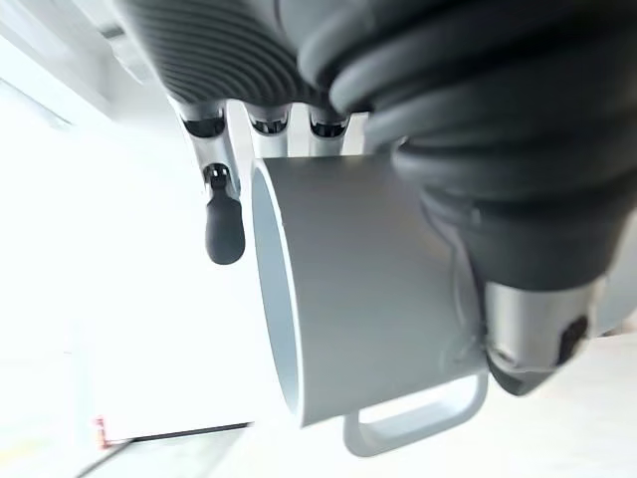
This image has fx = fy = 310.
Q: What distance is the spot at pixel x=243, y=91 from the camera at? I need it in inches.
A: Around 3.3 inches
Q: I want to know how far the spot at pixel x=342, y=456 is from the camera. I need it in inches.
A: Around 19.0 inches
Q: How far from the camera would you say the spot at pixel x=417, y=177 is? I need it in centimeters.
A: Around 7.2 centimeters
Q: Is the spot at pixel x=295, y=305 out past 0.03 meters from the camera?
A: Yep
